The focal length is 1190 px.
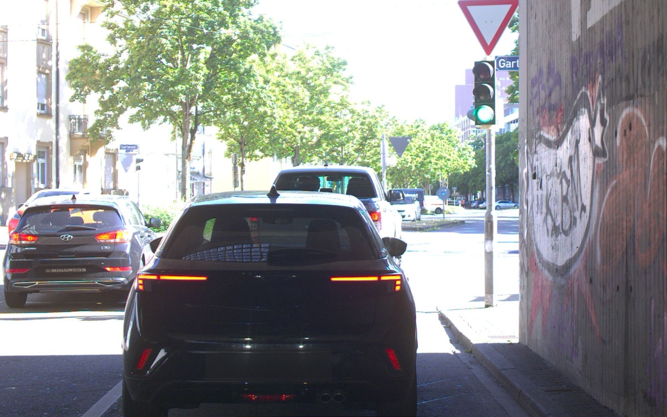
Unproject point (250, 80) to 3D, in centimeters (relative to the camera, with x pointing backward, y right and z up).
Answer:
(-5172, -353, 533)

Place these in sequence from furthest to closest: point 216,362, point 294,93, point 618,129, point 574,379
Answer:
point 294,93
point 574,379
point 618,129
point 216,362

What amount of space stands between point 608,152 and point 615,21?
90 centimetres

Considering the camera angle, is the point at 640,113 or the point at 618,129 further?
the point at 618,129

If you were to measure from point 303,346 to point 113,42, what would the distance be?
56.6 meters

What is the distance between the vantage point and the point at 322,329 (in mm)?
6555

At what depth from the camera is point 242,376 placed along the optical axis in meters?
6.49

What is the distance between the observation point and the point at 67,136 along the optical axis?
5640cm

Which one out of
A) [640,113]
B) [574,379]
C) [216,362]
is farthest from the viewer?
[574,379]

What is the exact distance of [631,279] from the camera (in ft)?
24.8

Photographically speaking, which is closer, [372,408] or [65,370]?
[372,408]

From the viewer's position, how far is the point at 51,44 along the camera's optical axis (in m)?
54.9

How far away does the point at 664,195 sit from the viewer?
675 cm

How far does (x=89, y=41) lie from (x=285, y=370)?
179 ft

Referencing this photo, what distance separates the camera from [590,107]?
28.7 feet

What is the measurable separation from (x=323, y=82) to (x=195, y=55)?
2195 cm

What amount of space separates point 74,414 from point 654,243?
13.3 feet

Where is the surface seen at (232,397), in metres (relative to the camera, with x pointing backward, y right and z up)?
(-6.40, -0.53, -1.03)

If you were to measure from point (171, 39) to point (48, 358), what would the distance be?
38.7 metres

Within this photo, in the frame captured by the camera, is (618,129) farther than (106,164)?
No

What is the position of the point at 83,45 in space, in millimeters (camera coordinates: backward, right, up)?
(-57751, -12005, 7637)

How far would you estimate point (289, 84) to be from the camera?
206 ft

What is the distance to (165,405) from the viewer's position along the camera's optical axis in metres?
6.60
